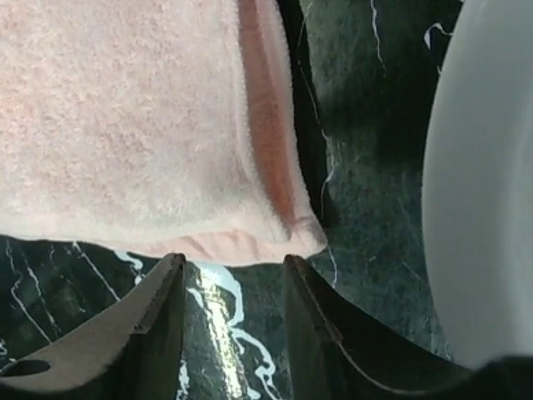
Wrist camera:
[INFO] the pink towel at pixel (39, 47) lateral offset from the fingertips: Left 7.0 cm.
